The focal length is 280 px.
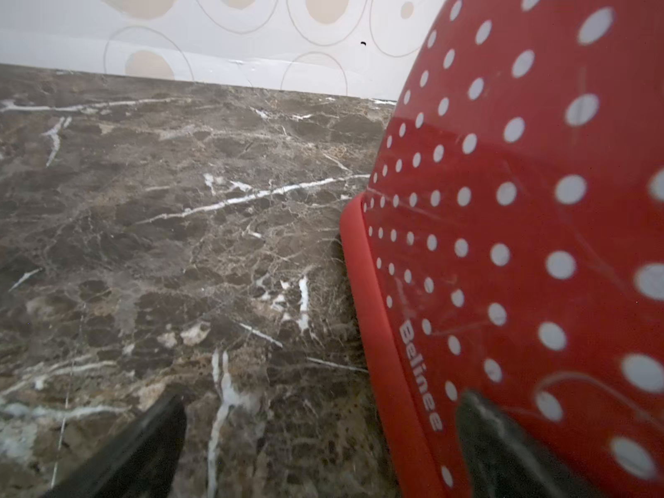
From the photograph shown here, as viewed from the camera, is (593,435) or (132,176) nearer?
(593,435)

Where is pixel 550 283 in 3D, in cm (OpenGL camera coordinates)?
(5.6, -0.8, -7.3)

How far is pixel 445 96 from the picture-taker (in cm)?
11.2

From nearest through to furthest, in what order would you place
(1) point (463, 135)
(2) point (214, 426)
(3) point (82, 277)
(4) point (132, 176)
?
(1) point (463, 135) < (2) point (214, 426) < (3) point (82, 277) < (4) point (132, 176)

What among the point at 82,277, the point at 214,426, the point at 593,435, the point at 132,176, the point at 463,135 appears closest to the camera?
the point at 593,435

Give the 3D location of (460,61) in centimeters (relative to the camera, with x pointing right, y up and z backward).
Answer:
(4.7, 6.5, -10.5)

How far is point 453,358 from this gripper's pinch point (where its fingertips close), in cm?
5.1

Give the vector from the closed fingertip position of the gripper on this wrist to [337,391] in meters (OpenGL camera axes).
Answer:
(0.007, -0.028, -0.070)

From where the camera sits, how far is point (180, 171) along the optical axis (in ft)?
0.798

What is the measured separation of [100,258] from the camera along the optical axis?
0.590ft

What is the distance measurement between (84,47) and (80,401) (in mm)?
396

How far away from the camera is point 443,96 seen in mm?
114

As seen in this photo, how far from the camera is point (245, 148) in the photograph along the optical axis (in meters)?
0.281

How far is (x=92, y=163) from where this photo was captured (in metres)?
0.226

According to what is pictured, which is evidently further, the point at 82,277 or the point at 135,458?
the point at 82,277

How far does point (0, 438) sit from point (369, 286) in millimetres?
190

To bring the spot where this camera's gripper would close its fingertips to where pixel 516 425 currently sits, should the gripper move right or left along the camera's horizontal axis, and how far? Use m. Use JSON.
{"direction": "right", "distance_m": 0.054}

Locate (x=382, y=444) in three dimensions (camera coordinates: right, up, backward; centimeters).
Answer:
(2.7, -10.0, -15.5)

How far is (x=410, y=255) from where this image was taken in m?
0.133

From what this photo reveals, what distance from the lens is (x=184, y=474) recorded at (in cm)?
12.8

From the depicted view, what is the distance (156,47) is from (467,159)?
0.420m

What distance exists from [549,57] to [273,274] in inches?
6.83

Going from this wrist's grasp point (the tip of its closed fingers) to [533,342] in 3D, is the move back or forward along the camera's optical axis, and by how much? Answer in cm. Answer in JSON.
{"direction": "back", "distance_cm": 1.8}

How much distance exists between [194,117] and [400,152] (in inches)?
9.97

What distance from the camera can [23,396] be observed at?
0.130 metres

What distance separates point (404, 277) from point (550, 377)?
0.228 ft
